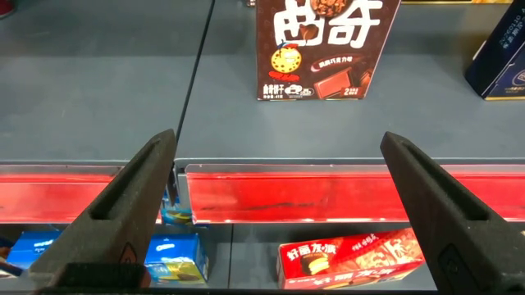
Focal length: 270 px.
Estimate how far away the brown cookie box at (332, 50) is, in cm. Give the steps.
Real span ≈ 8.7 cm
Endpoints: (257, 50), (382, 50)
Span in the image = 382 − 257 = 125 px
Depth = focal length × real span / span in the image = 270 × 8.7 / 125 = 18.8 cm
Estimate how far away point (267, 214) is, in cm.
19.4
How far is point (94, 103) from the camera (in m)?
0.221
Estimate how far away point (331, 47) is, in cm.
18.5
